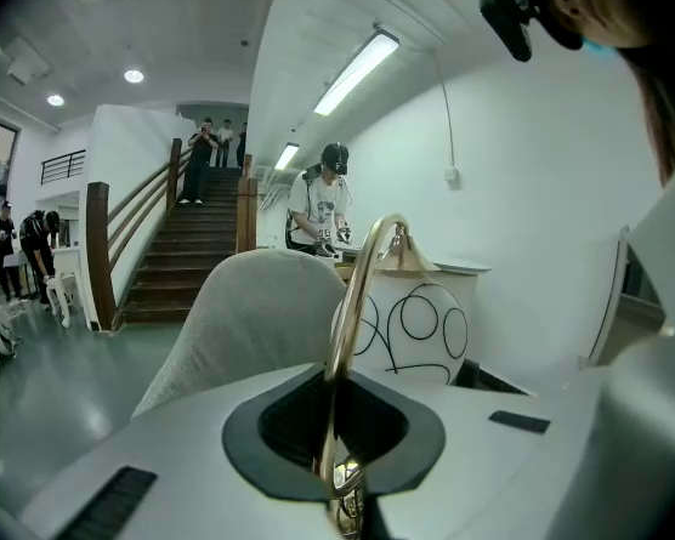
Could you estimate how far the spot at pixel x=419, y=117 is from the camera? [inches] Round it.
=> About 49in from the camera.
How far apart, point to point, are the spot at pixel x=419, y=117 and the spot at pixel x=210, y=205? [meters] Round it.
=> That's roughly 3.20m.
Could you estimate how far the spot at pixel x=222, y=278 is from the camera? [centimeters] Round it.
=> Roughly 27cm.
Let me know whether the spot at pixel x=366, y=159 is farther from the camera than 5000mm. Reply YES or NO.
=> NO
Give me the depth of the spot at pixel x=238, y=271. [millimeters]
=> Estimated at 295mm.
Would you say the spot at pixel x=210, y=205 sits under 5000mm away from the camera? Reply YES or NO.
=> YES
